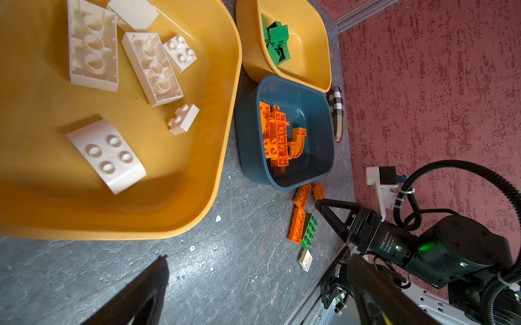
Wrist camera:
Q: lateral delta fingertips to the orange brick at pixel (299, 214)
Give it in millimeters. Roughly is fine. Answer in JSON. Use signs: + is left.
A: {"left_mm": -91}
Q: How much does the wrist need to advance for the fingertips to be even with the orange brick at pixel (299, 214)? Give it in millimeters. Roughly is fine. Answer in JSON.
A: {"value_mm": 247}
